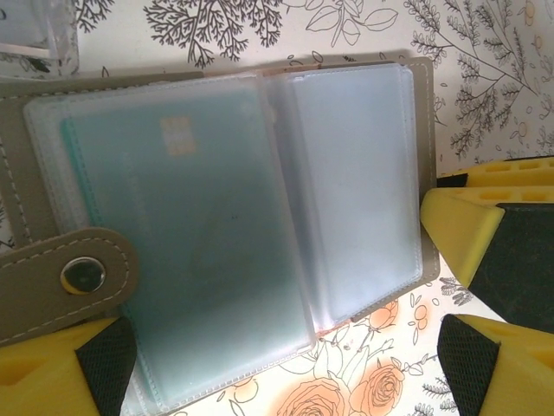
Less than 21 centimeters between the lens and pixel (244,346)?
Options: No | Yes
Yes
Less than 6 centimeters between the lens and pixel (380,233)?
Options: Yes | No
No
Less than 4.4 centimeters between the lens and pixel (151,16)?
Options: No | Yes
No
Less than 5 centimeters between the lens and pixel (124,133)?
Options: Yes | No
No
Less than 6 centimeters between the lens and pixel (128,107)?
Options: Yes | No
No
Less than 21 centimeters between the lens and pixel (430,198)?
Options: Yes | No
Yes
